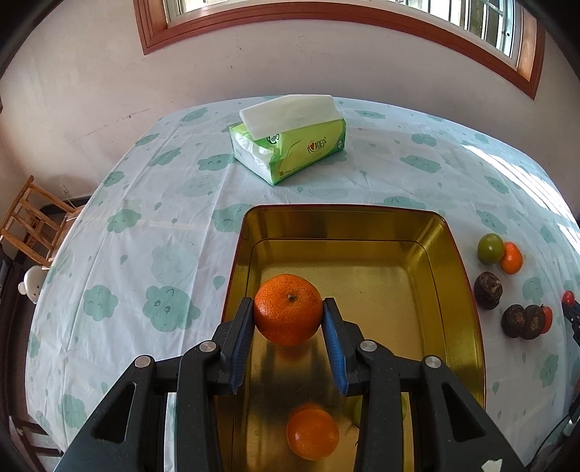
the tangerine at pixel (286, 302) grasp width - 3.4 cm
